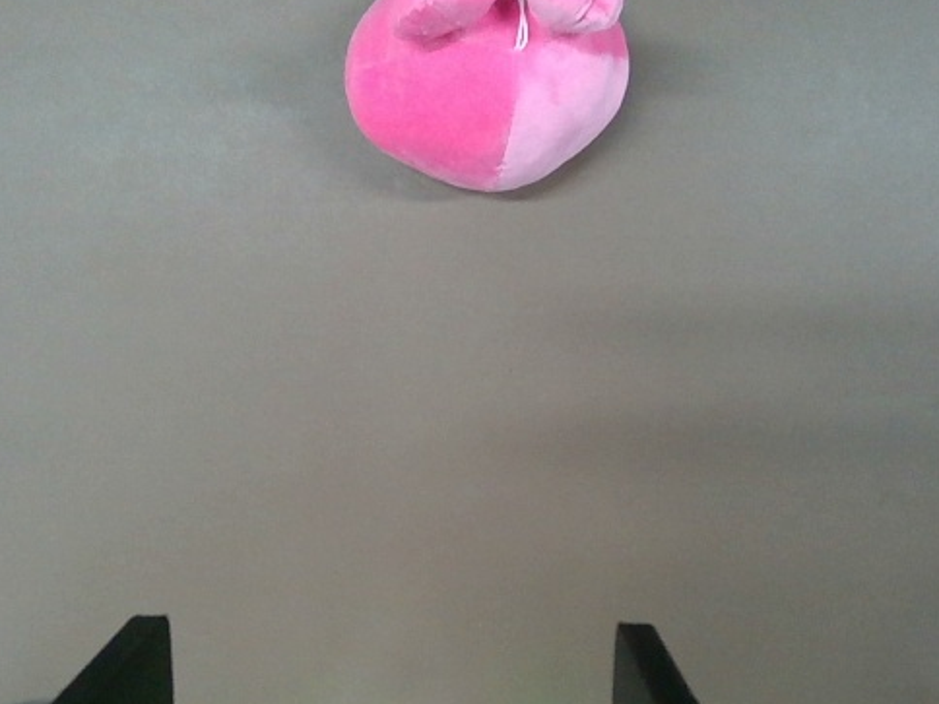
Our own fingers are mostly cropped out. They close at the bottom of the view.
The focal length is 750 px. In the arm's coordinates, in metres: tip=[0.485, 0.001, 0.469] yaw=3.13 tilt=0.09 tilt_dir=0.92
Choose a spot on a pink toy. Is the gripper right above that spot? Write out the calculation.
Pink toy: pixel (487, 63)
Where the gripper would land: (459, 372)
Gap right in the image ≈ 0.024 m
Gap up in the image ≈ 0.200 m
Image right, in the arm's axes = (cos(yaw), sin(yaw)) = (cos(3.13), sin(3.13)) = (-1.000, 0.012)
Image up, in the arm's axes = (-sin(yaw), cos(yaw)) = (-0.012, -1.000)
Move = gap right × image right + gap up × image up = 0.024 × (-1.000, 0.012) + 0.200 × (-0.012, -1.000) = (-0.026, -0.200) m
New position = tip + move = (0.485, 0.001) + (-0.026, -0.200) = (0.459, -0.199) m
Length of the move = √((-0.026)² + (-0.200)²) = 0.202 m
Lined up (within 0.02 m)? 0.202 ≥ 0.02, so no
